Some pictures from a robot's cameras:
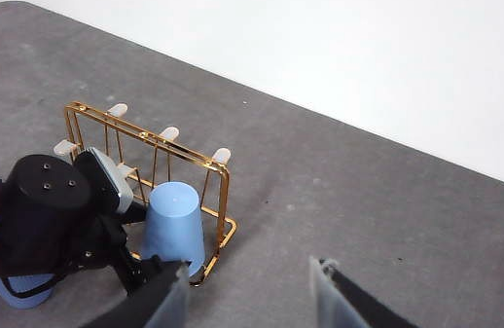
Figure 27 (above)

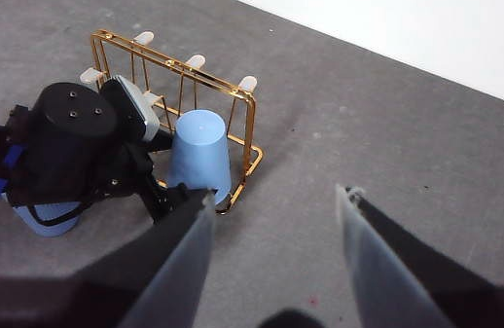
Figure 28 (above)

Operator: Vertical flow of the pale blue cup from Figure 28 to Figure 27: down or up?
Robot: down
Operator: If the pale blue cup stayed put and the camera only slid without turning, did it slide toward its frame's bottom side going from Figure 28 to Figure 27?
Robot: no
